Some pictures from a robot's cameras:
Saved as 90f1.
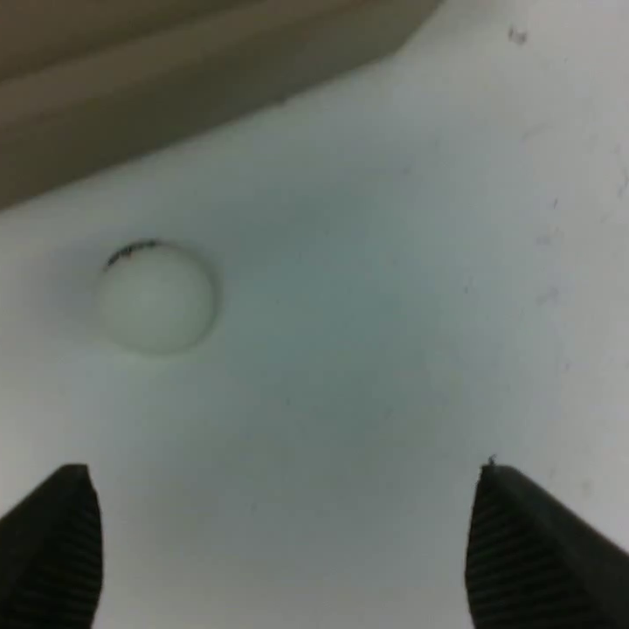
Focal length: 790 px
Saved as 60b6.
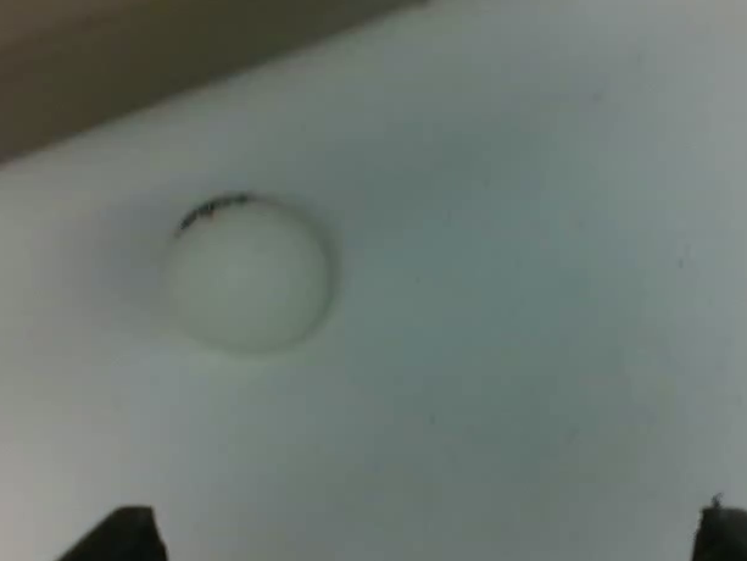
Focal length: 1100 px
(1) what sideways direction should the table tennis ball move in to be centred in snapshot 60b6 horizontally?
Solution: Right
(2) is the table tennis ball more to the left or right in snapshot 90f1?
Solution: Left
